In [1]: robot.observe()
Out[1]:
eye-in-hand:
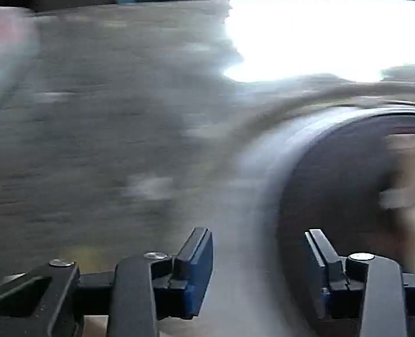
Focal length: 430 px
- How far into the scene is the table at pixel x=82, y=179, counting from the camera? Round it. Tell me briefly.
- Approximately 25 cm.
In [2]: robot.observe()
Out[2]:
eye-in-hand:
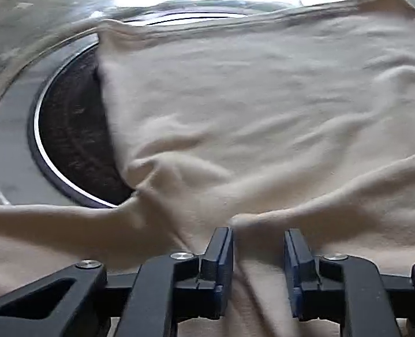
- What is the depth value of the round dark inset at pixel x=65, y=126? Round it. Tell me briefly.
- 26 cm from the camera.
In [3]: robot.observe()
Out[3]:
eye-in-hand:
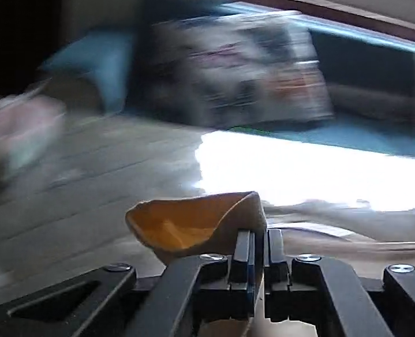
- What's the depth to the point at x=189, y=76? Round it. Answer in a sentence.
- It's 156 cm away.
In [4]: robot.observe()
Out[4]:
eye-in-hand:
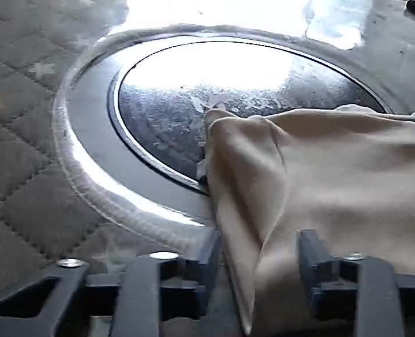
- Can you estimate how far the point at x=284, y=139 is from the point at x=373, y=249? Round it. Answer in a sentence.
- It's about 10 cm.
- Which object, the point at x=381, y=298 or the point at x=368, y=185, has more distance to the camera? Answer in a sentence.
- The more distant is the point at x=368, y=185.
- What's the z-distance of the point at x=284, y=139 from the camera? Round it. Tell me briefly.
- 26 cm.
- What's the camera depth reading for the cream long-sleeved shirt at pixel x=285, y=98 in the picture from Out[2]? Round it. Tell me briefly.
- 27 cm or so.
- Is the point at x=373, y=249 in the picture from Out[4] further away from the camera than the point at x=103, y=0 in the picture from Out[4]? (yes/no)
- No.
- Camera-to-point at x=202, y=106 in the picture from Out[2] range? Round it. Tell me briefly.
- 27 cm or so.
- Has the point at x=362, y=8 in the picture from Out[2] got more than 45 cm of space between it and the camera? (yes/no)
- No.
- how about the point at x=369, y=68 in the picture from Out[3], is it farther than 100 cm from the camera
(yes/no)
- Yes.
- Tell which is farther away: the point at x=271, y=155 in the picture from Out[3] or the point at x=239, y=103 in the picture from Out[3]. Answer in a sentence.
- The point at x=239, y=103 in the picture from Out[3], it's more distant.
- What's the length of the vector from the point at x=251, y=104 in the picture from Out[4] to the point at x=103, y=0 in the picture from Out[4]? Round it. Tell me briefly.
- Around 26 cm, point to point.
